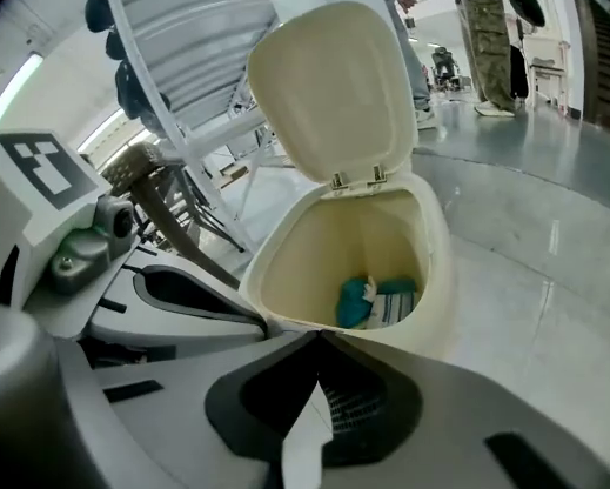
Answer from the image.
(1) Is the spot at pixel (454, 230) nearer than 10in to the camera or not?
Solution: no
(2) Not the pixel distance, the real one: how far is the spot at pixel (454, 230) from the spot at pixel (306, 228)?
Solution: That's roughly 23.0in.
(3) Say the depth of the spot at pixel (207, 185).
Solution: It's about 20.4in away.
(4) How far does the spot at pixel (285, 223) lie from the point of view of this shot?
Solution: 10.3in, roughly.
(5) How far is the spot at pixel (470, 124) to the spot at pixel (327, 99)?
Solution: roughly 37.5in
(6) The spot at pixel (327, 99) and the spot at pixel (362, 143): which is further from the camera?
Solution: Probably the spot at pixel (362, 143).
